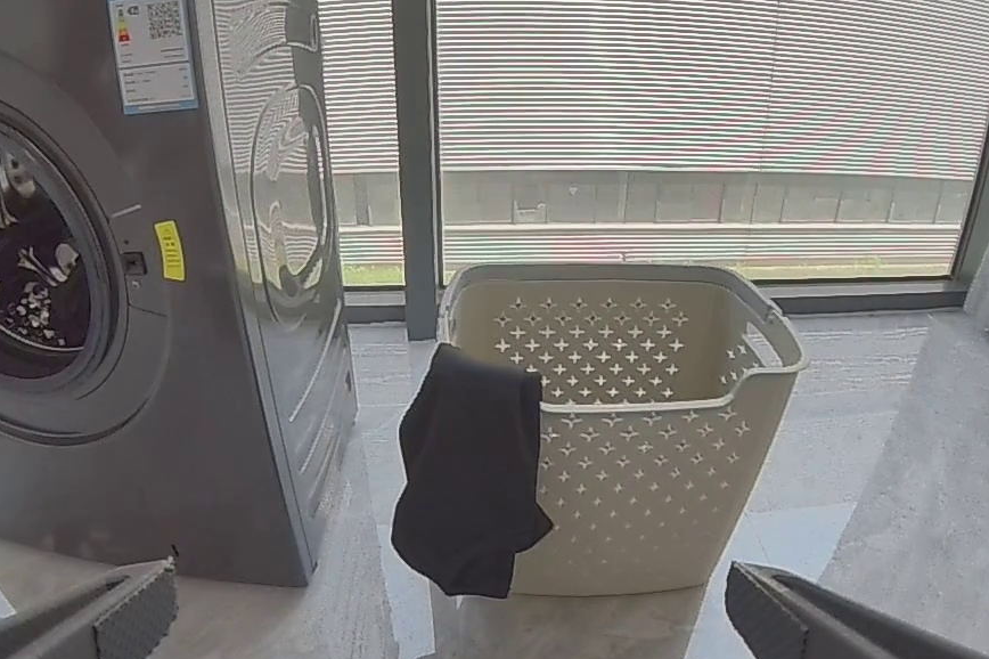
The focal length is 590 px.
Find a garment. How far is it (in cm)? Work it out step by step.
Pixel: (466, 472)
Endpoints: (404, 466), (538, 476)
Span in the image = sqrt((538 - 404)^2 + (476 - 466)^2) = 134 px
Actual span ≈ 13.1 cm
Depth = focal length * actual span / span in the image = 590 * 13.1 / 134 = 57.7 cm
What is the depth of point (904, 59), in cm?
110.1
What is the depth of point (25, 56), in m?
0.418
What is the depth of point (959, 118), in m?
1.141
